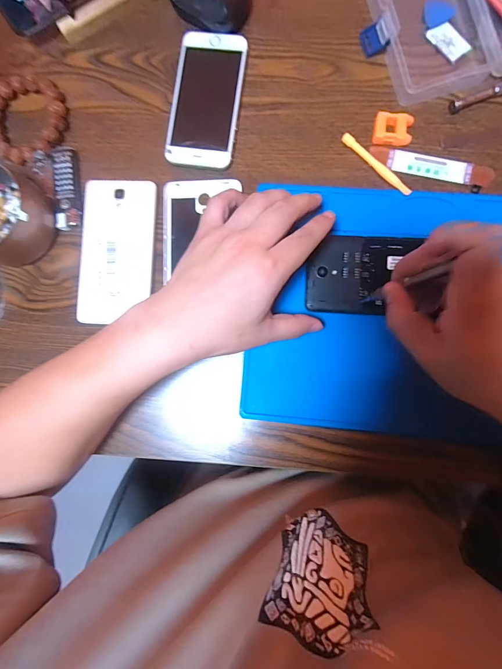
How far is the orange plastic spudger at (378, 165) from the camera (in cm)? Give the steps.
Opposite edges: (342, 135), (409, 195)
Physical size across the view ~ 8.6 cm
Apparent size = sqrt((409 - 342)**2 + (195 - 135)**2) = 90 px
Focal length ~ 330 px
Depth = focal length * physical size / apparent size = 330 * 8.6 / 90 = 31.5 cm
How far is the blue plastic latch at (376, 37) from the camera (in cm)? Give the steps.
Opposite edges: (371, 23), (383, 53)
Physical size across the view ~ 3.1 cm
Apparent size = sqrt((383 - 371)**2 + (53 - 23)**2) = 32 px
Depth = focal length * physical size / apparent size = 330 * 3.1 / 32 = 32.0 cm
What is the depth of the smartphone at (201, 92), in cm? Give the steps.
Opposite edges: (216, 33), (195, 167)
Physical size across the view ~ 13.6 cm
Apparent size = sqrt((216 - 195)**2 + (167 - 33)**2) = 136 px
Depth = focal length * physical size / apparent size = 330 * 13.6 / 136 = 33.0 cm
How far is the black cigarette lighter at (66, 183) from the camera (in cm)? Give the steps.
Opposite edges: (64, 146), (70, 229)
Physical size across the view ~ 8.4 cm
Apparent size = sqrt((70 - 64)**2 + (229 - 146)**2) = 83 px
Depth = focal length * physical size / apparent size = 330 * 8.4 / 83 = 33.4 cm
